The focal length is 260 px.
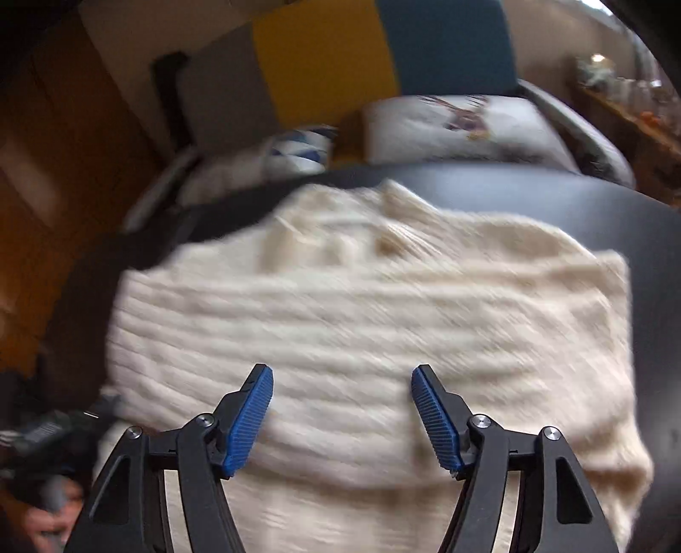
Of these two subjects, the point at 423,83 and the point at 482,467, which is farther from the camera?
the point at 423,83

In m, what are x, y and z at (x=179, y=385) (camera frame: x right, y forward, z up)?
(-0.114, 0.156, -0.064)

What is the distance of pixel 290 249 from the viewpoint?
8.60 inches

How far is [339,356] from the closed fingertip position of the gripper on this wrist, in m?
0.017

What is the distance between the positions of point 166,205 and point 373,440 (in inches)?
36.57

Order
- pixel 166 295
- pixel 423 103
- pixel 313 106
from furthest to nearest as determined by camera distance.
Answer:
1. pixel 313 106
2. pixel 423 103
3. pixel 166 295

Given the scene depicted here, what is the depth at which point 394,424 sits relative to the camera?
0.374 feet

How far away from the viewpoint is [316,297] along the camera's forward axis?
176mm

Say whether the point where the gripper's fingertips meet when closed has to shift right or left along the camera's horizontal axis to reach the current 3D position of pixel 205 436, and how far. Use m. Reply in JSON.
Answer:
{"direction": "left", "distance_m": 0.041}

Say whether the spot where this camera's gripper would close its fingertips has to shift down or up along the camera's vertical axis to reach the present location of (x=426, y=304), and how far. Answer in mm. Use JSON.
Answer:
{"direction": "up", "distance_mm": 32}

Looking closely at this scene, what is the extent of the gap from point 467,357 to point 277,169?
582mm

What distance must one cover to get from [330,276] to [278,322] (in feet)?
0.156

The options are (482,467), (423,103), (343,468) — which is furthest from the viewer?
(423,103)

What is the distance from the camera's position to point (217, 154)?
2.626ft

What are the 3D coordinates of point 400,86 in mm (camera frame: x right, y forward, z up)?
(168, 518, 565)

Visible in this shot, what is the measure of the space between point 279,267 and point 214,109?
33.29 inches

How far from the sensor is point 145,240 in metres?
0.417

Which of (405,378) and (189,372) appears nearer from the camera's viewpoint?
(405,378)

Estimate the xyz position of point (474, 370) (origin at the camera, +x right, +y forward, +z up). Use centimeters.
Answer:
(6.7, 11.3, -3.6)

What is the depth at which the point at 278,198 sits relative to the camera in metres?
0.315

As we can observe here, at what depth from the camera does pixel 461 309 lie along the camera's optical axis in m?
0.136

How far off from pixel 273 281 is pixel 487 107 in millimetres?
613

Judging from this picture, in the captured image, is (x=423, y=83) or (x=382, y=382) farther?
(x=423, y=83)

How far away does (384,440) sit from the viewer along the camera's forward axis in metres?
0.111

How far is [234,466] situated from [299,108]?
0.837 metres

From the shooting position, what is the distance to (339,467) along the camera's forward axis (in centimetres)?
11.2

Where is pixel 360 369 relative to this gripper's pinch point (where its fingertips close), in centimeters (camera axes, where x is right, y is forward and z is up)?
(1.1, 0.8, -0.3)
